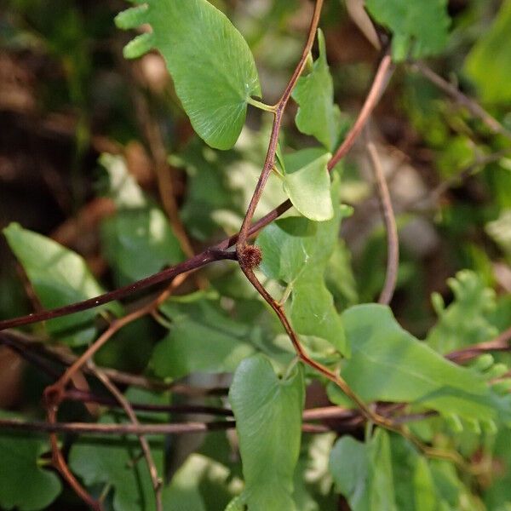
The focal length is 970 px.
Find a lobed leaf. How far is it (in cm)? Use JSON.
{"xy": [463, 314], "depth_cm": 18.7}
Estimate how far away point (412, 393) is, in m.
0.16
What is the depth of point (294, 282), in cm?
14.8
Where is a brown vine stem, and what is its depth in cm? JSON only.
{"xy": [387, 226], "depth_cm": 18.1}
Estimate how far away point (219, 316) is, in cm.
17.4
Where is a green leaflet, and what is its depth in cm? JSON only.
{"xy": [305, 272], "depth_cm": 14.9}
